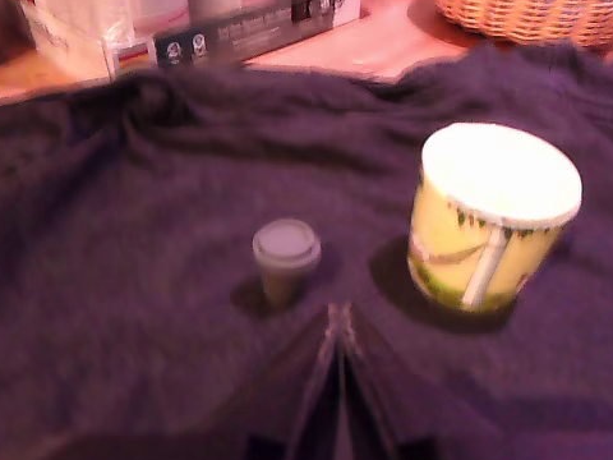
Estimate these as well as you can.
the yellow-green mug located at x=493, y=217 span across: 7.6 cm
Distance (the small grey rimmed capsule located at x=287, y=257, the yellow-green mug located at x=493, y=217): 10.5 cm
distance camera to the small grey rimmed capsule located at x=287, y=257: 29.9 cm
